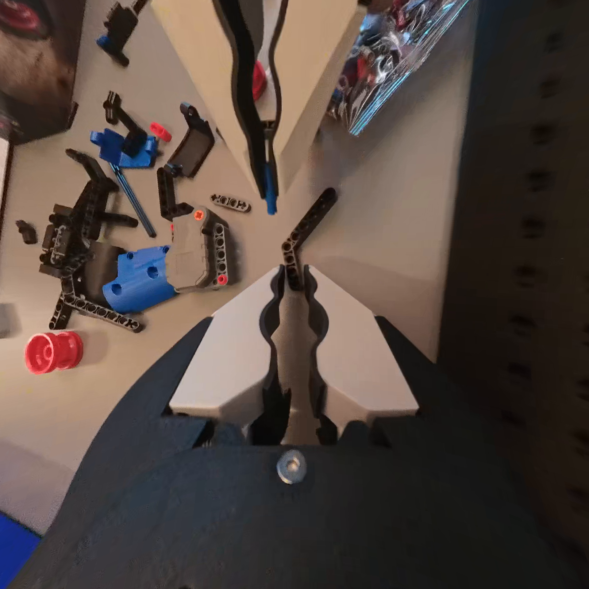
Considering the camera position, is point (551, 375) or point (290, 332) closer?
point (551, 375)

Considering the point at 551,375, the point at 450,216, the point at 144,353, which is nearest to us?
the point at 551,375

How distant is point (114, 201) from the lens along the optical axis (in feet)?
0.660

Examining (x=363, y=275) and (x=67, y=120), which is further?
(x=67, y=120)

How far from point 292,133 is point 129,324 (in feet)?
0.553

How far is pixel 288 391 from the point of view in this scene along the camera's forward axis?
152 millimetres

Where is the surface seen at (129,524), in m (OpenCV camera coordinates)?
(-0.028, 0.039, 0.042)

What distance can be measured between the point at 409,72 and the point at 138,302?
0.737 ft

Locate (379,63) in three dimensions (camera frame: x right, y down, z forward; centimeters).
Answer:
(5.0, -13.6, 14.6)

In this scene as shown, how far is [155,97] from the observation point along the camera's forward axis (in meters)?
0.198

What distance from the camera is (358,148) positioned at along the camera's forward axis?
152 mm

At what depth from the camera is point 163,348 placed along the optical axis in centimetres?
17.9

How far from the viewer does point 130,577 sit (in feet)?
0.121

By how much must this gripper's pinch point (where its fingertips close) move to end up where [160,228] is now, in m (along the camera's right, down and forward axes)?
(-0.102, -0.035, 0.036)

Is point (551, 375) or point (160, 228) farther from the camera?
point (160, 228)

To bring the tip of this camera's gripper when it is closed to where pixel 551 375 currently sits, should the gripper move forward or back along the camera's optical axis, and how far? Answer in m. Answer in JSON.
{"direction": "back", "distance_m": 0.049}

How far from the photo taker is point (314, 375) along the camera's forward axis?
0.073 metres

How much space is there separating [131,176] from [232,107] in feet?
0.525

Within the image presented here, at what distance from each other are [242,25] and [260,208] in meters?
0.093

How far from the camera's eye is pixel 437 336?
0.133m

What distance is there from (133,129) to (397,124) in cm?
18.7

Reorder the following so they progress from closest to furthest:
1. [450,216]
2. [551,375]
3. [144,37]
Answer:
[551,375] < [450,216] < [144,37]

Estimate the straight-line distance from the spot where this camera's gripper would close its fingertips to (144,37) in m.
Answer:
0.241

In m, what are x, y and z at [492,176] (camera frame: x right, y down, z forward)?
(0.094, -0.056, 0.118)

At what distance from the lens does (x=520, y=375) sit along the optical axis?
0.348ft

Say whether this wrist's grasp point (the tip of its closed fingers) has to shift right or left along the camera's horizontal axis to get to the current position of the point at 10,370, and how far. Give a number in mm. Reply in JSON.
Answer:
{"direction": "left", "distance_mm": 251}

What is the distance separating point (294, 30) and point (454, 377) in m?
0.146
